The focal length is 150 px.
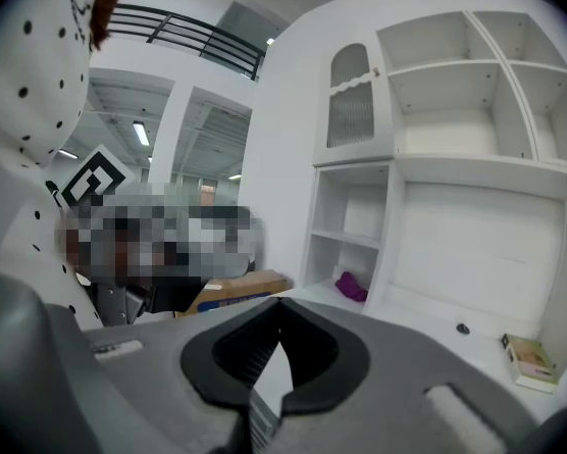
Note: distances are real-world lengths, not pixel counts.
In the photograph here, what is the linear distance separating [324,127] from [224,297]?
0.866 metres

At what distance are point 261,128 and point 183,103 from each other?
92.1 cm

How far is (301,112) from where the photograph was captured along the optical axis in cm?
97.9

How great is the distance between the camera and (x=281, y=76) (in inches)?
47.45

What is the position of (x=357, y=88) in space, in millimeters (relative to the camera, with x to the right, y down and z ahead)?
(267, -492, 404)

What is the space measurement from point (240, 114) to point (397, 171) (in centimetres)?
230.3

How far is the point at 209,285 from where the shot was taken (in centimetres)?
68.1

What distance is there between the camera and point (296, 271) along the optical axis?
97.4 centimetres

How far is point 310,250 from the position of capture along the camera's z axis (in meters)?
0.596

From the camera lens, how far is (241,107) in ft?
5.469

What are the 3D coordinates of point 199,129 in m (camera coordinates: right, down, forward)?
(-1.548, -1.790, 2.328)

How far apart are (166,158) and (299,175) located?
4.365 feet

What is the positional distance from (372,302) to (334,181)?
1.581ft

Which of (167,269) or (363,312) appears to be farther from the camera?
(363,312)

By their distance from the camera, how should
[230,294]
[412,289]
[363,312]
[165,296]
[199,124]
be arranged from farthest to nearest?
[199,124]
[230,294]
[412,289]
[363,312]
[165,296]

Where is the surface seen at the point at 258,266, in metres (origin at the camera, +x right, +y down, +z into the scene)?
(-0.220, 0.354, 1.342)

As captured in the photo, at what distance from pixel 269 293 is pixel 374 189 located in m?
0.763

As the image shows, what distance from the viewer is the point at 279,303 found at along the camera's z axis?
4.03 inches

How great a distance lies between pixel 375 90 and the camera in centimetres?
35.6

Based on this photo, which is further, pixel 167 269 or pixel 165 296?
pixel 165 296

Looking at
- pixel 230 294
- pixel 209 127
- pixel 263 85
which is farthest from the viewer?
pixel 209 127

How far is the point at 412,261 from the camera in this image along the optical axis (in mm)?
492
